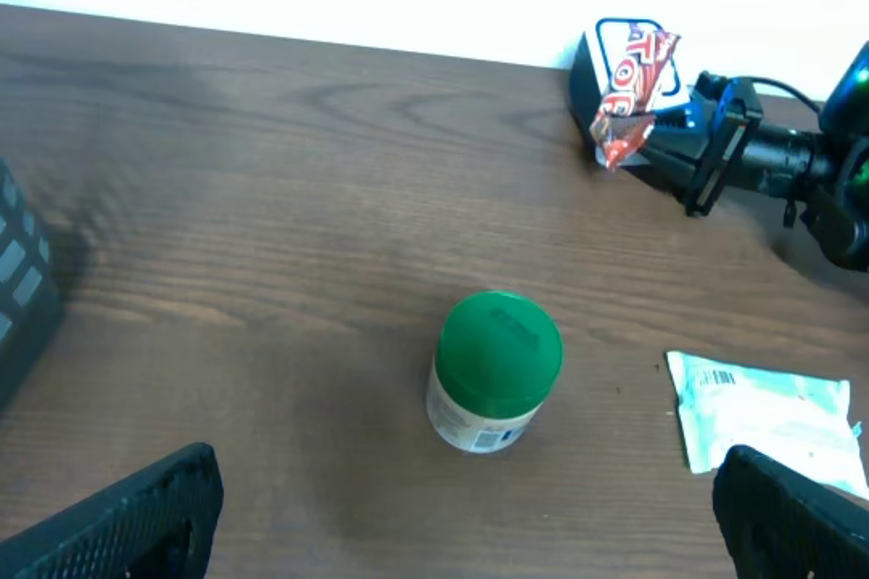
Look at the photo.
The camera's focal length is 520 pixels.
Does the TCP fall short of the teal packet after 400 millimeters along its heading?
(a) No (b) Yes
(a) No
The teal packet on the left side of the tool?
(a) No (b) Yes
(a) No
